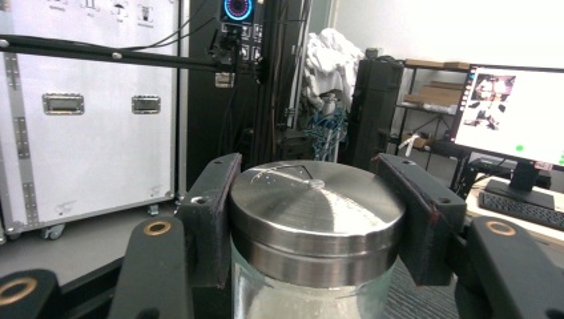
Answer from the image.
Is the brushed steel lid's pixel column index in the image lower than the monitor's?
Yes.
From the camera's viewpoint, should the monitor be moved left or right to close the sideways gap to the brushed steel lid?
Left.
Does the brushed steel lid fall short of being as far from the camera as the monitor?
Yes.
Suppose the monitor and the brushed steel lid traded spots. Would the monitor then be nearer the camera than the brushed steel lid?
Yes.
If the photo were mistakenly rotated 180 degrees and then flipped top-to-bottom, which side of centre would the keyboard at 535,214 be on, left or right?
Left.
